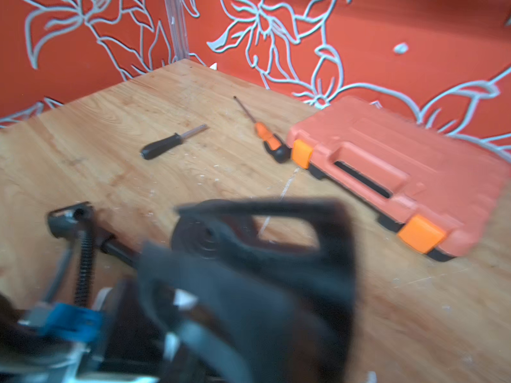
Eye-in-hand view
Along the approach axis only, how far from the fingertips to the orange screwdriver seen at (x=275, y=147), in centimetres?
30.5
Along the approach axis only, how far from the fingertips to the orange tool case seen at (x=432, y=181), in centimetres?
19.9
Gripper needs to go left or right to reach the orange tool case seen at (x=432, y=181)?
right
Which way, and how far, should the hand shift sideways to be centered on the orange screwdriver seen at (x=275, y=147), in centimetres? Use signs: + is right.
+5.1
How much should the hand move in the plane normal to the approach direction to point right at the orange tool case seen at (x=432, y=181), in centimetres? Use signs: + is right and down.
(+24.7, +3.3)
